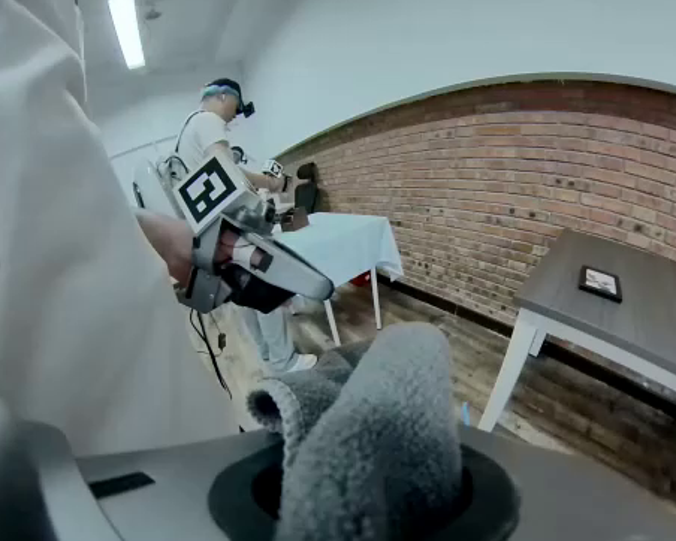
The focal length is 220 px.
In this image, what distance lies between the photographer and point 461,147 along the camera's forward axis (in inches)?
44.81

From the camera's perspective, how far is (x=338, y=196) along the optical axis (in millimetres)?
2341

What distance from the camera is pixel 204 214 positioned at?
0.209m

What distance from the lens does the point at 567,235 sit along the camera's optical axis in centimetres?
68.9

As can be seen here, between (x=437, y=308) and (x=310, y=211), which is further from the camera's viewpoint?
(x=310, y=211)

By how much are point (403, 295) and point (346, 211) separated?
1.032 m

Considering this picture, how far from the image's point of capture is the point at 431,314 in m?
1.617

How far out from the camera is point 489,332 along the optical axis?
1300 millimetres

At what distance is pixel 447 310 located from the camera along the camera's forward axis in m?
1.605

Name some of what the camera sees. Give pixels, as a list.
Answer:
- fluffy grey cloth [362, 407]

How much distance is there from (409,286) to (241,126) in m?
3.353

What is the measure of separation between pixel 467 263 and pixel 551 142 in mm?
857

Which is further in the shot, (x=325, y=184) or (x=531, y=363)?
(x=325, y=184)

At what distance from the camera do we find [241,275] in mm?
248

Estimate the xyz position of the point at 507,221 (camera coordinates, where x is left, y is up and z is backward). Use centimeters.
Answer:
(-91.9, 30.2, -104.0)

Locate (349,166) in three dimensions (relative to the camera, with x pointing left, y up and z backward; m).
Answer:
(-0.086, 0.966, -2.048)

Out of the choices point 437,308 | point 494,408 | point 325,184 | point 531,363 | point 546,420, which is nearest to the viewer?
point 494,408

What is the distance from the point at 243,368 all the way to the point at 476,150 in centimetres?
204.4
